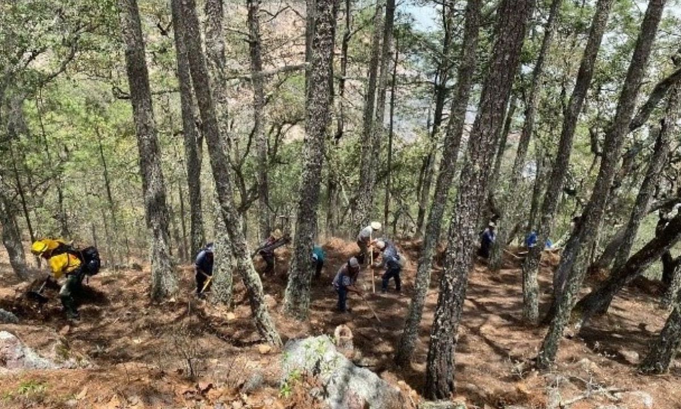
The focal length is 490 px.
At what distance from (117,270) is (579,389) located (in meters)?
12.7

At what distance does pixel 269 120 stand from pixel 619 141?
16549mm

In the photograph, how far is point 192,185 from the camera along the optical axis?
41.3 ft

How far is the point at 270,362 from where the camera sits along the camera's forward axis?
662 centimetres

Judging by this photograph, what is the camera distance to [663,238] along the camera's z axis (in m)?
7.83

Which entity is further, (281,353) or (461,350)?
(461,350)

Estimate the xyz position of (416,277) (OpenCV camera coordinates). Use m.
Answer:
(1.27, 1.21, 8.11)

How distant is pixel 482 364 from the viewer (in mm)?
8836

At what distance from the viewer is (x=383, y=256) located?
12672 mm

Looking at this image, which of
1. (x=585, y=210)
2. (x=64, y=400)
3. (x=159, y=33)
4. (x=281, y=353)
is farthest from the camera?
(x=159, y=33)

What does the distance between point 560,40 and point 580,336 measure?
10.5 meters

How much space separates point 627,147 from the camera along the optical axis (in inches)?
621

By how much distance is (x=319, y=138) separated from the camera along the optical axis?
841cm

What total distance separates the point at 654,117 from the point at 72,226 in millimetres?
32802

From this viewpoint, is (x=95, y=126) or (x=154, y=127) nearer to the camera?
(x=154, y=127)

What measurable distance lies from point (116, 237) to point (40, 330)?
27.9m

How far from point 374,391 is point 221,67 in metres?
5.67

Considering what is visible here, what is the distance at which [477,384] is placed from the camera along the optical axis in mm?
7930

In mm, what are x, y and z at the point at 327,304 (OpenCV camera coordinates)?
(-307, 2294, 11227)

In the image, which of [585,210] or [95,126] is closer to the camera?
[585,210]

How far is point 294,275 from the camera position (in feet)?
30.2

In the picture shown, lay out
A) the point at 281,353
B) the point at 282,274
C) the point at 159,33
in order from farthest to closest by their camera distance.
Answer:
the point at 159,33, the point at 282,274, the point at 281,353

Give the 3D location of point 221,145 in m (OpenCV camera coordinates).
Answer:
(-1.77, -0.88, 7.27)
